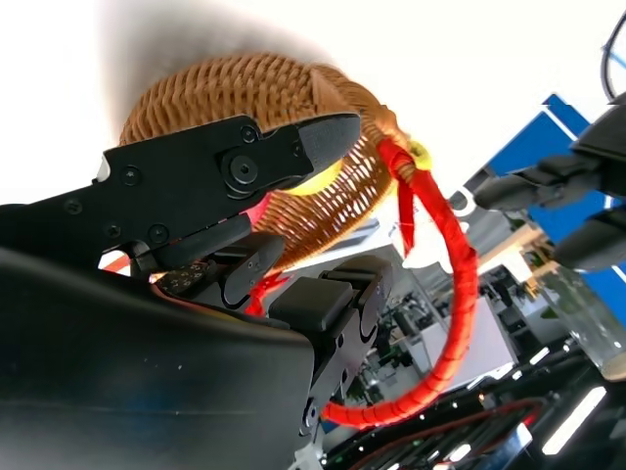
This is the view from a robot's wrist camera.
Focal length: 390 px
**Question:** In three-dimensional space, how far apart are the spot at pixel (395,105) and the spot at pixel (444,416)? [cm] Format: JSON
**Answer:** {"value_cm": 523}

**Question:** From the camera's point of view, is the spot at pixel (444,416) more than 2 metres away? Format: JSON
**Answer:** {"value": true}

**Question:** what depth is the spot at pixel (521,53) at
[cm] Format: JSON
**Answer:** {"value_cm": 37}

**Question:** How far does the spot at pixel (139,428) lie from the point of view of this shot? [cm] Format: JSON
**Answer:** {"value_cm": 6}

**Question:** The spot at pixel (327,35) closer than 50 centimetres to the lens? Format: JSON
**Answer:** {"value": true}

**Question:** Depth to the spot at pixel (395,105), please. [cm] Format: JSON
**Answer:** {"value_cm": 34}

